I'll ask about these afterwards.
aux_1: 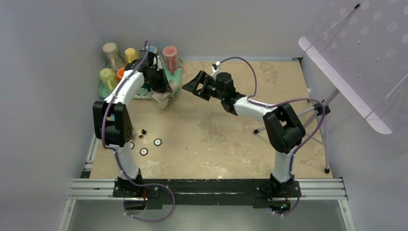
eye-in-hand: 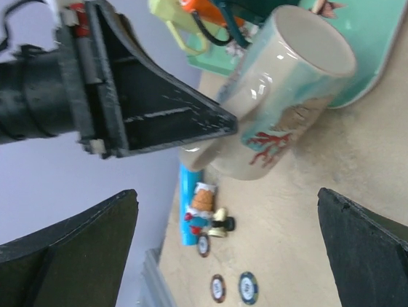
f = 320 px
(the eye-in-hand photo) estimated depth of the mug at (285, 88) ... 0.221 metres
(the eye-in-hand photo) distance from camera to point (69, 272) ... 0.089 metres
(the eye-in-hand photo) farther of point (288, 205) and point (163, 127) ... point (288, 205)
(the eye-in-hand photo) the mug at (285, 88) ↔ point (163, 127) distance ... 0.090 metres
